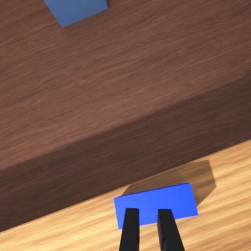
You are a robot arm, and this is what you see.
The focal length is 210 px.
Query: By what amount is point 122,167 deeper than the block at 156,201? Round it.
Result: 81 centimetres.
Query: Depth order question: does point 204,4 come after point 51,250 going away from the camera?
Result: Yes.
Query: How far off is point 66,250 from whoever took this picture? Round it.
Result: 28 centimetres.
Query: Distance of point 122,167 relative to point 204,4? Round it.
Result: 103 centimetres.
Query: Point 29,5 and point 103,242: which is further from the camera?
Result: Point 29,5.
